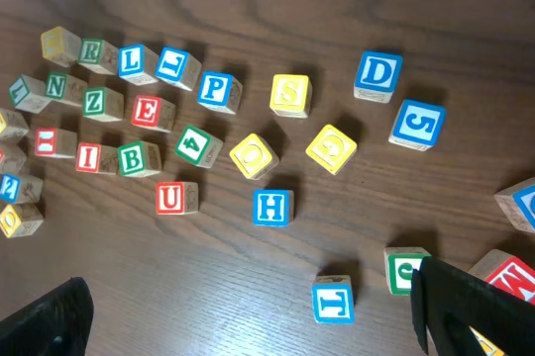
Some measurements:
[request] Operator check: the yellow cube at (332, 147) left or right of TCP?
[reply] It's right for the yellow cube at (332, 147).
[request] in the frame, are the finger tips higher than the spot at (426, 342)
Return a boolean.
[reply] True.
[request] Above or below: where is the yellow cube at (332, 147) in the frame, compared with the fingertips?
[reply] The yellow cube at (332, 147) appears above the fingertips in the frame.
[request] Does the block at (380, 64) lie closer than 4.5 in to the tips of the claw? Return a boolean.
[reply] False
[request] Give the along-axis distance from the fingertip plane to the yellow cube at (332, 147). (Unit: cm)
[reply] 17.3 cm ahead.
